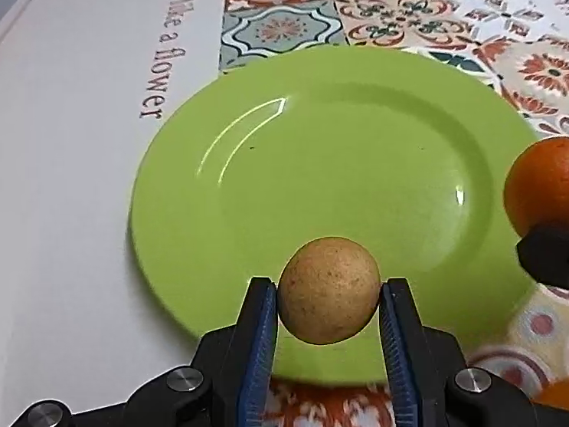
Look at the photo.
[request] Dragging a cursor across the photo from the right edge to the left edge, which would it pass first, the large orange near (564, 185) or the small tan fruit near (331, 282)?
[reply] the large orange
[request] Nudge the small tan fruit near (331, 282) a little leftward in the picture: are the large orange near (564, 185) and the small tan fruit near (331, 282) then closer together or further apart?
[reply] further apart
